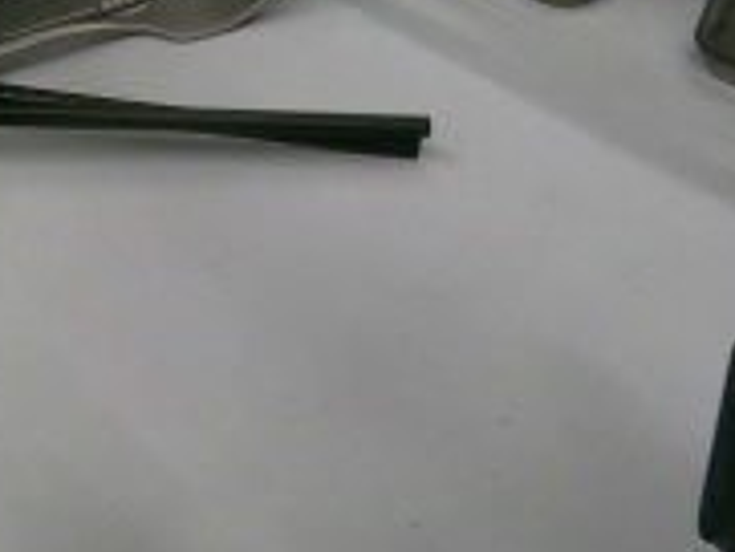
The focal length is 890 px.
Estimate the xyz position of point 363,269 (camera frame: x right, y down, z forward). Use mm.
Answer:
(-1, -1, 169)

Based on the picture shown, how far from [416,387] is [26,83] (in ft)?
0.41

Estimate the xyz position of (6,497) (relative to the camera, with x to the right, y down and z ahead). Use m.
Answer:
(-0.060, 0.037, 0.138)

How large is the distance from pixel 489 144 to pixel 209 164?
5.9 centimetres

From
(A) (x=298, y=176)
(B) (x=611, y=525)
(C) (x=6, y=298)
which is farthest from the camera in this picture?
(A) (x=298, y=176)

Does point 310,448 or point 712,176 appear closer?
point 310,448

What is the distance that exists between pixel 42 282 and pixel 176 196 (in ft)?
0.11

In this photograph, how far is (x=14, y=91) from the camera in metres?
0.19

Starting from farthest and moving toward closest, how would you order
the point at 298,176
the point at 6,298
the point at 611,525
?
the point at 298,176 > the point at 6,298 > the point at 611,525

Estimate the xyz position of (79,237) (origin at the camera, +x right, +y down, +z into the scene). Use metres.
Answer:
(-0.059, -0.008, 0.175)

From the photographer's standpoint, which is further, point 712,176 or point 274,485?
point 712,176

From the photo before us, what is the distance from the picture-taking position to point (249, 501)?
139 millimetres

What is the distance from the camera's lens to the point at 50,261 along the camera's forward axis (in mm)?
171

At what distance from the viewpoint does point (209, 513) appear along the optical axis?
138mm

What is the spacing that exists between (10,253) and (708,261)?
0.13 m

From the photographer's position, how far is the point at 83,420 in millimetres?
148

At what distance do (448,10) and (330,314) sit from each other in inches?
3.74

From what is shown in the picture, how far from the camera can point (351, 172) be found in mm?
186

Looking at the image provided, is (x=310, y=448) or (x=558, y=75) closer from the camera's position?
(x=310, y=448)

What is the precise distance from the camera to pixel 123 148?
7.55 inches

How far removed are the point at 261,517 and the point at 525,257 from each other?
0.07 metres

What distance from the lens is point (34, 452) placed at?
0.14 meters

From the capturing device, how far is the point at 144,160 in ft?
0.62
